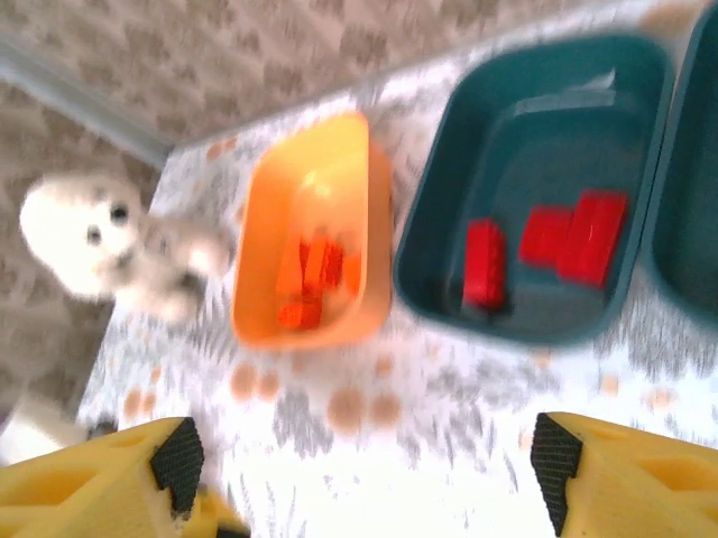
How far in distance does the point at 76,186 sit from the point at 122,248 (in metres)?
0.081

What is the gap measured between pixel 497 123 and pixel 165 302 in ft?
1.476

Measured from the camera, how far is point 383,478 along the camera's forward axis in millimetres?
361

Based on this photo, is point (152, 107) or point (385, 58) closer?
point (385, 58)

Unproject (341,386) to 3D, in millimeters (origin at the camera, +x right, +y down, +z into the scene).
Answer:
(-20, 111, 416)

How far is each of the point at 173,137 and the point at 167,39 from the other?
252mm

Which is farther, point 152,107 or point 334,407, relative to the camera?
point 152,107

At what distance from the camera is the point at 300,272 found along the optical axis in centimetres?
45.3

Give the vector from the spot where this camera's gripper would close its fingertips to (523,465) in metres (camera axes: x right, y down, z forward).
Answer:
(0.112, 0.103, 0.213)

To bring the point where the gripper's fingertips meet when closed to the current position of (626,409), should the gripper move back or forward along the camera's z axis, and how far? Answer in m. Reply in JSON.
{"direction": "forward", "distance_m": 0.191}

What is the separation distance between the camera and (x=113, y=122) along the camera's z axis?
0.774m

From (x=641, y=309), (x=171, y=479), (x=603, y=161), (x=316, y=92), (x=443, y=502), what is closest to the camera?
(x=171, y=479)

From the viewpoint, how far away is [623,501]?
0.065 meters

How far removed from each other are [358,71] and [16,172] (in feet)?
1.821

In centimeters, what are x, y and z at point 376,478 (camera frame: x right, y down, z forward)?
(1.2, 17.5, 36.4)

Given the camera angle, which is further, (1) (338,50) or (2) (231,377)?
(1) (338,50)

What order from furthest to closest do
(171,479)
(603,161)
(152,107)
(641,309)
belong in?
(152,107) > (603,161) > (641,309) > (171,479)

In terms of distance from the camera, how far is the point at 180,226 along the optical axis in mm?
565

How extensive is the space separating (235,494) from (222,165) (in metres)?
0.476

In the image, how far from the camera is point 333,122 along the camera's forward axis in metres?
0.470

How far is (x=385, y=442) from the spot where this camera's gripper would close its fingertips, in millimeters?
300

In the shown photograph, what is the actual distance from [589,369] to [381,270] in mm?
183

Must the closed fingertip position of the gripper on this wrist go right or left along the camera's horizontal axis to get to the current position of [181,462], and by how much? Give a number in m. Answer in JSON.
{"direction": "left", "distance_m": 0.036}

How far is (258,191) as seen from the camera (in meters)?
0.506

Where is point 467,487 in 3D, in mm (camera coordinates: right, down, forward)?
(78, 162, 322)

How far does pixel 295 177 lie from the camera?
1.745 feet

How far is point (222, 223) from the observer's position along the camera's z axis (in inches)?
24.77
